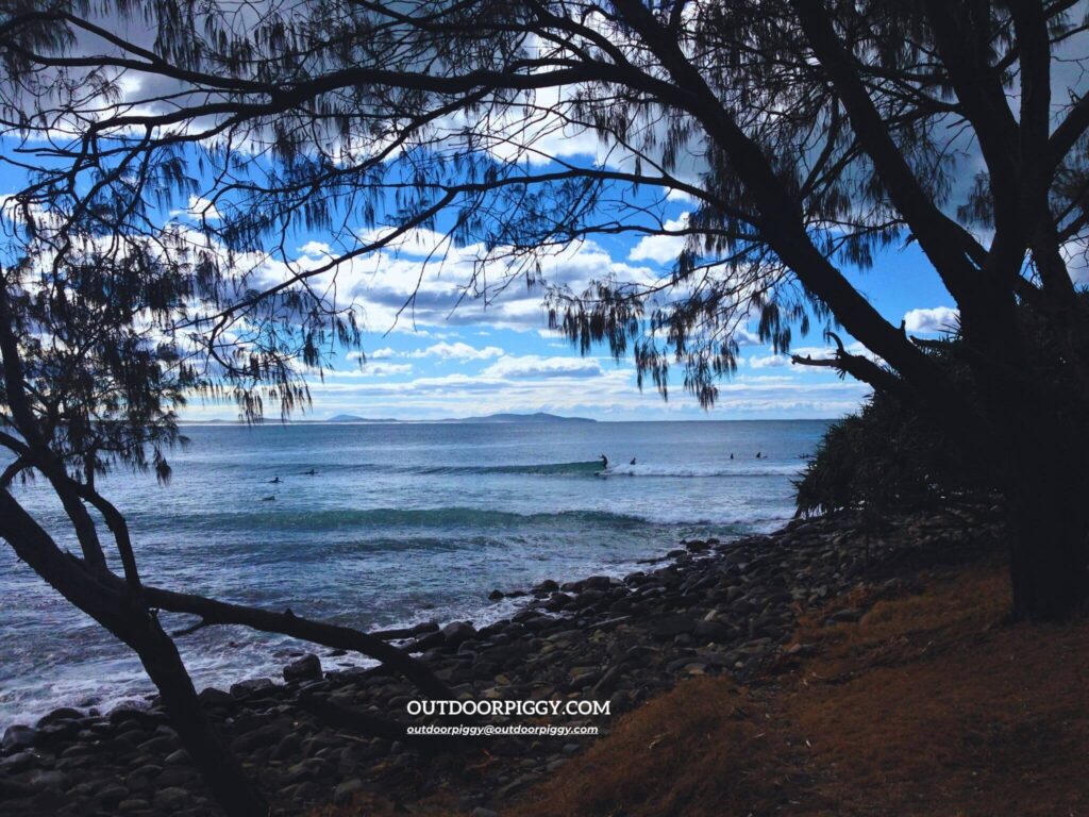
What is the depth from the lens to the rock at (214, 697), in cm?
718.4
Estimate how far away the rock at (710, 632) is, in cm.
705.9
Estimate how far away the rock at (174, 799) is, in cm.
510.9
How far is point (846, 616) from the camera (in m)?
6.475
